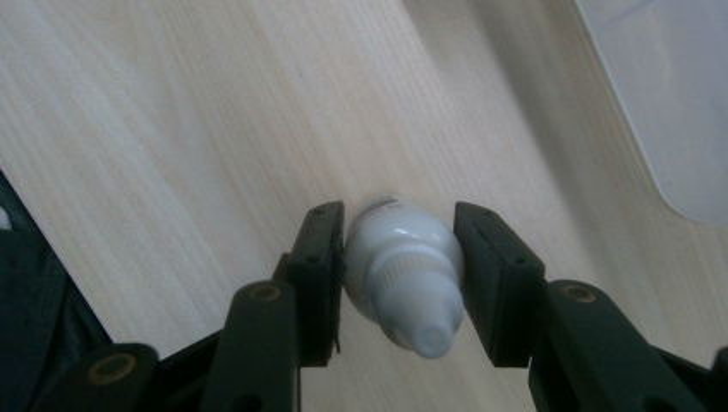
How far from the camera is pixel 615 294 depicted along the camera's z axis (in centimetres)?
15.4

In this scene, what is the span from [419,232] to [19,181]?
0.488 feet

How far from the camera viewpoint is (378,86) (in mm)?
138

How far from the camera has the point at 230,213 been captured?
142mm

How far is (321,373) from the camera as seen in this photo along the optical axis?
152mm

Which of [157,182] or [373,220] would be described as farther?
[157,182]

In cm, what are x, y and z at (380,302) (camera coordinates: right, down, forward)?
(0.3, 2.0, 7.7)

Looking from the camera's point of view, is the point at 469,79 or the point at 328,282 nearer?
the point at 328,282

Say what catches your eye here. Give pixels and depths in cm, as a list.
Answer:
- small white dropper bottle [404, 266]: 7.8 cm

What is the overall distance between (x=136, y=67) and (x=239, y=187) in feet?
0.183

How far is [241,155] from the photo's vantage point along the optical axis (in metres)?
0.139

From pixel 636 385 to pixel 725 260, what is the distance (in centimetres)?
15.7

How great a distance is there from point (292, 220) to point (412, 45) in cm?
7.9

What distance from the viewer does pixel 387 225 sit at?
0.088 meters

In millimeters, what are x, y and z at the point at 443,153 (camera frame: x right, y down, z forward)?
(31, -20, 143)

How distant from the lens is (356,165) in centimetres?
14.2

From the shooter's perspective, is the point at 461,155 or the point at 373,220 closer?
the point at 373,220

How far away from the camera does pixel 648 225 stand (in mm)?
150
